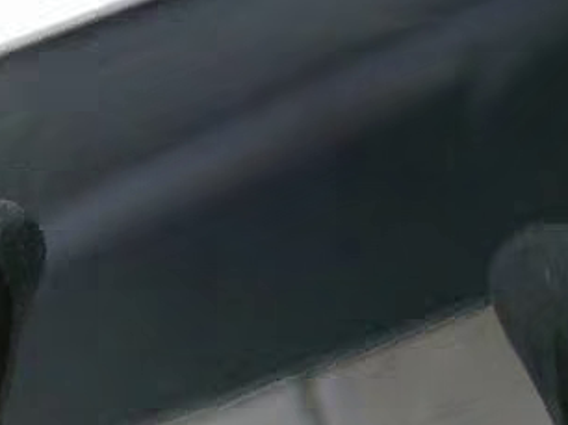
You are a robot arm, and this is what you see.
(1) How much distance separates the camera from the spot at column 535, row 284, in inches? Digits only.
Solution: 3.7
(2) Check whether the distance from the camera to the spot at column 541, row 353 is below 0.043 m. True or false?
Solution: false
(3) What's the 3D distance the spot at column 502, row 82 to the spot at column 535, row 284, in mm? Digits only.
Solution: 146
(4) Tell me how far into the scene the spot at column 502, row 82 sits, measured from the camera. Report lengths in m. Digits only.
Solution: 0.228
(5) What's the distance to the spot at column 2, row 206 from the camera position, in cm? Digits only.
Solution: 9.8
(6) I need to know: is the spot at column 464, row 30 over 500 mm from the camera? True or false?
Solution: false
